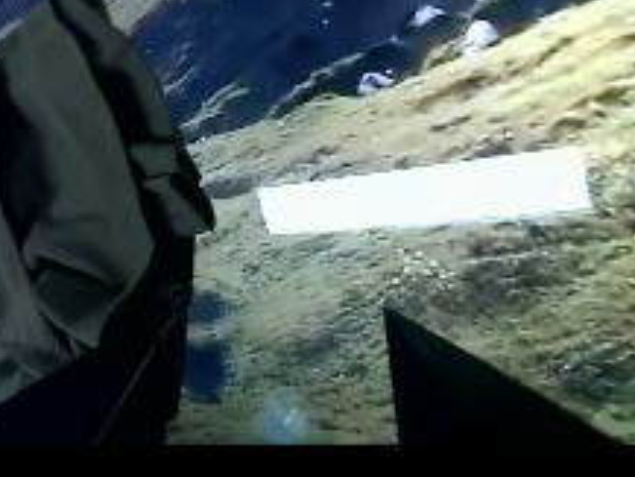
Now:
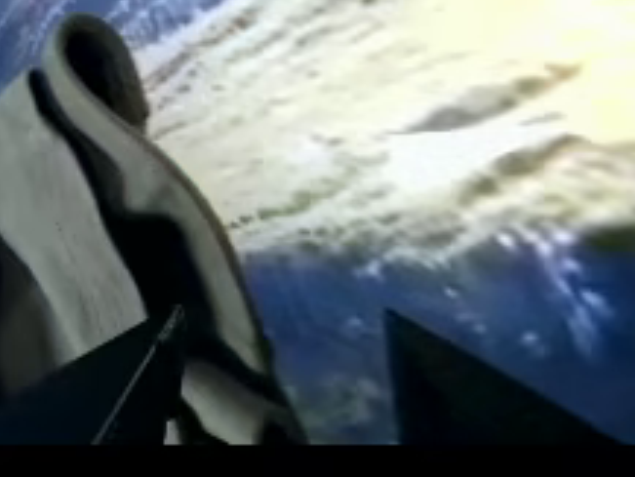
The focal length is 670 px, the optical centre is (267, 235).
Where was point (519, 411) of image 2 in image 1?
on the gripper
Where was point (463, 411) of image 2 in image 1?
on the gripper
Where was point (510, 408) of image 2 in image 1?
on the gripper
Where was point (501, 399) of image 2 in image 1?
on the gripper
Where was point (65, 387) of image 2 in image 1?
on the gripper
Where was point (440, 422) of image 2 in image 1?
on the gripper
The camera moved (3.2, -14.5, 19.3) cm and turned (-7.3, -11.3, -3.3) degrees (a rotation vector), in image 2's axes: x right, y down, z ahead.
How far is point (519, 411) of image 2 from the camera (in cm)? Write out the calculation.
Same point in image 1: it moves with the camera, so can't triangulate
Estimated depth ≈ 12.9 cm
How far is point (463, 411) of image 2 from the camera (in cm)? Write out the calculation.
Same point in image 1: it moves with the camera, so can't triangulate
Estimated depth ≈ 13.1 cm
